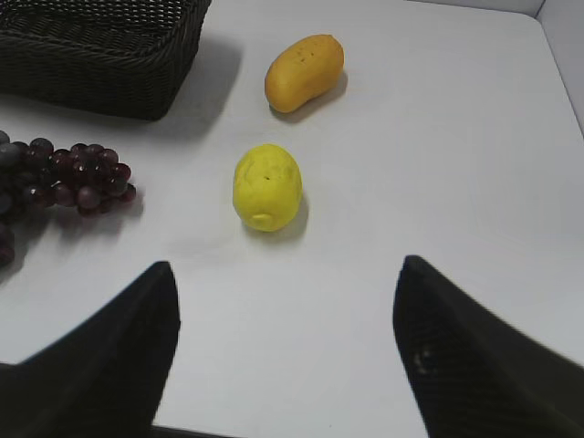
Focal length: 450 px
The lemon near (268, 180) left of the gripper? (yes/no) yes
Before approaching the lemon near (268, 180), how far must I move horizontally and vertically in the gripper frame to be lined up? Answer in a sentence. It's 1.2cm to the left and 5.4cm down in the gripper's frame.
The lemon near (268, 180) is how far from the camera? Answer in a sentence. The lemon near (268, 180) sits 34.5cm from the camera.
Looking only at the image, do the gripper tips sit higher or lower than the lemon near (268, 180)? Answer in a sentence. In the image, the gripper tips appear lower than the lemon near (268, 180).
